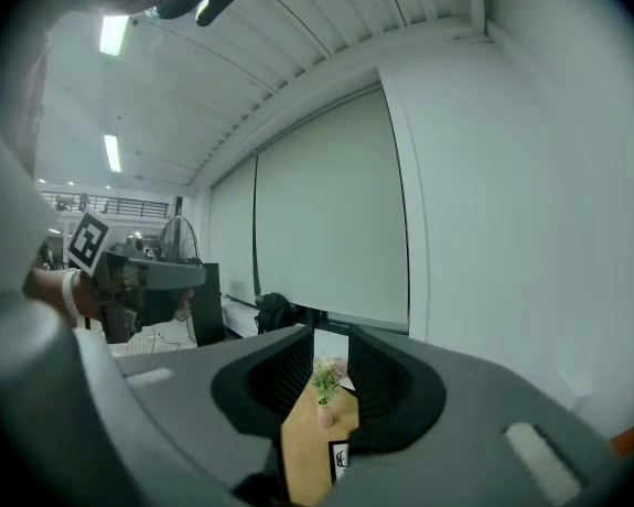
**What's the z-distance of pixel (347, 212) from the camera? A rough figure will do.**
1.2 m

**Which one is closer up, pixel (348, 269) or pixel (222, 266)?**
pixel (348, 269)

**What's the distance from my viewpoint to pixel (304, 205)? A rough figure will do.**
1.5 m

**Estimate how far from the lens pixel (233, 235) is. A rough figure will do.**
2.3 m

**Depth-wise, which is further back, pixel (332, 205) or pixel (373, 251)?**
pixel (332, 205)

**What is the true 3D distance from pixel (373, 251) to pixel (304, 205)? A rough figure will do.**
0.8 m

